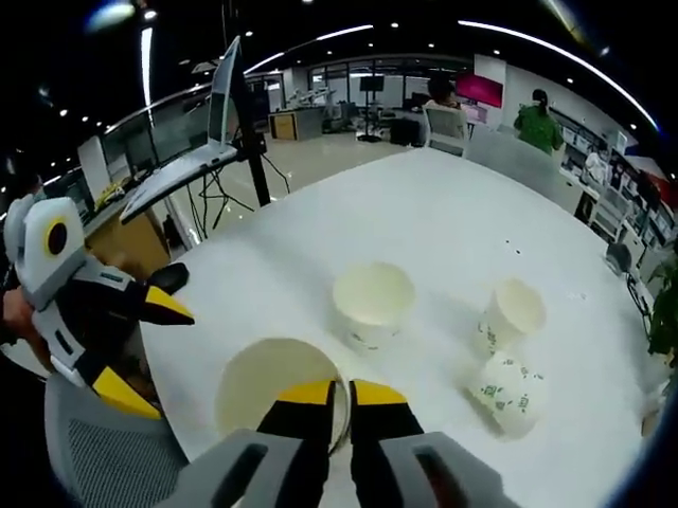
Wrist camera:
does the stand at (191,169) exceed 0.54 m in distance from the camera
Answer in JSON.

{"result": false}

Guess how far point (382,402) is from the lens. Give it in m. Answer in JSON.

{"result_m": 0.082}

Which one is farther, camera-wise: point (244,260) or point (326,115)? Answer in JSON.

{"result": "point (326,115)"}

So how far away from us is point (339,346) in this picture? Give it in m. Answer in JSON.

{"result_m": 0.241}

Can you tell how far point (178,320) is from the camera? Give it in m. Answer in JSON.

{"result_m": 0.146}

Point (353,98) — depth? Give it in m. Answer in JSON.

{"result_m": 3.981}

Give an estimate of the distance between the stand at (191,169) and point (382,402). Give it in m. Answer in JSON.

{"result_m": 0.450}

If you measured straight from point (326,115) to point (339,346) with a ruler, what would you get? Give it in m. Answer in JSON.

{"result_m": 5.183}

